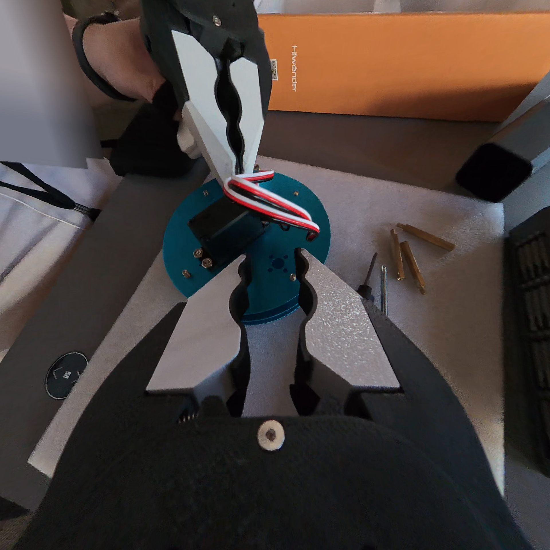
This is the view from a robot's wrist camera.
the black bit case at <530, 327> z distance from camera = 15.7 cm
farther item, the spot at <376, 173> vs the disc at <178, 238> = The spot at <376, 173>
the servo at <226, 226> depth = 13.2 cm
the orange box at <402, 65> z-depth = 22.2 cm
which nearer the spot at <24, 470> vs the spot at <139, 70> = The spot at <24, 470>
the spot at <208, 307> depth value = 9.1 cm
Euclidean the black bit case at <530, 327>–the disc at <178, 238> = 25.3 cm
